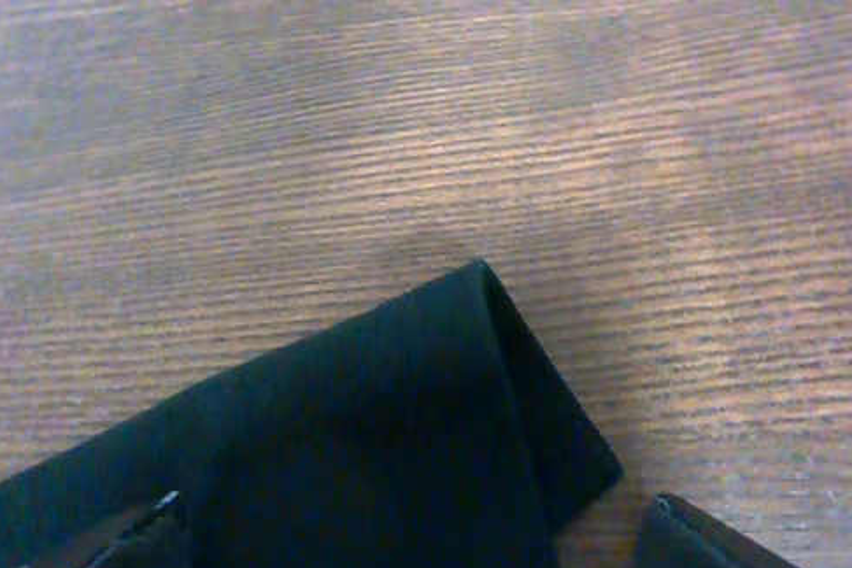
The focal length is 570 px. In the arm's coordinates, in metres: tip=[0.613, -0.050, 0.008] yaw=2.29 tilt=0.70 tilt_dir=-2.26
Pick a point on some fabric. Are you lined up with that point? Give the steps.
Fabric: pixel (384, 458)
Going straight down, the gripper lands at: (414, 520)
Gap right in the image ≈ -0.005 m
Gap up in the image ≈ 0.011 m
Image right, in the arm's axes = (cos(yaw), sin(yaw)) = (cos(2.29), sin(2.29)) = (-0.659, 0.752)
Image up, in the arm's axes = (-sin(yaw), cos(yaw)) = (-0.752, -0.659)
Move = gap right · image right + gap up · image up = -0.005 · (-0.659, 0.752) + 0.011 · (-0.752, -0.659) = (-0.005, -0.011) m
Target = tip + move = (0.613, -0.050) + (-0.005, -0.011) = (0.608, -0.061) m
Distance to move = √((-0.005)² + (-0.011)²) = 0.012 m
Lined up (within 0.02 m)? 0.012 < 0.02, so yes
